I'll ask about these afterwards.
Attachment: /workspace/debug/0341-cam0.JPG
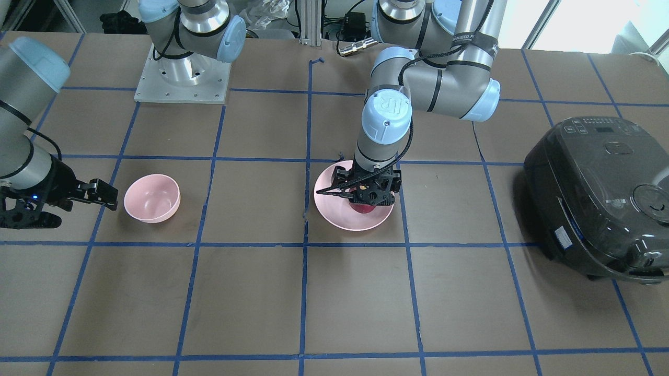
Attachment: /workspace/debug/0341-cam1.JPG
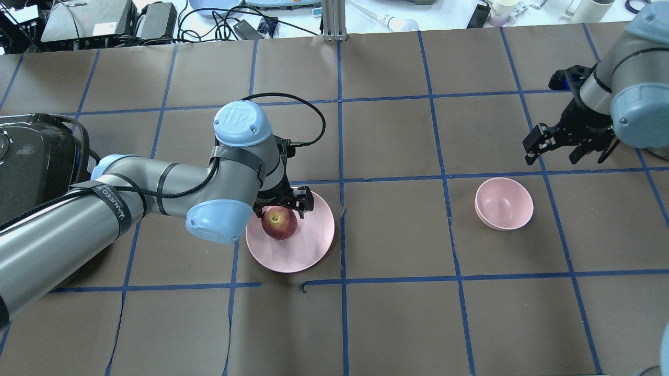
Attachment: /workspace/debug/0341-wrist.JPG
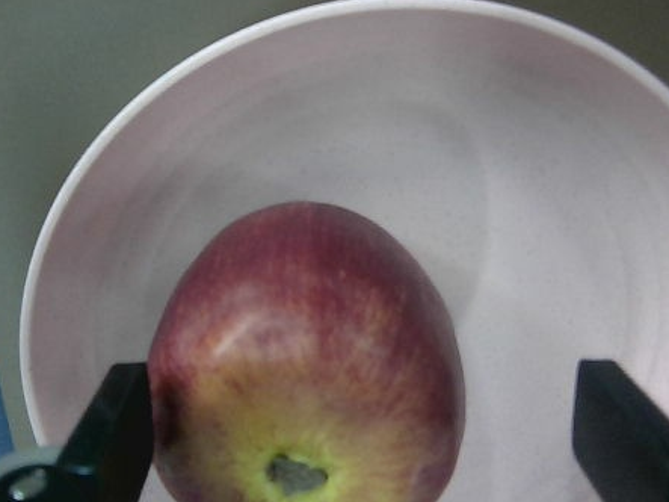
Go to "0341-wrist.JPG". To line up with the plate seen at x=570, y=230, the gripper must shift right.
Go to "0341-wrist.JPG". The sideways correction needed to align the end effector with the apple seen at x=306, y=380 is 0.01 m left.
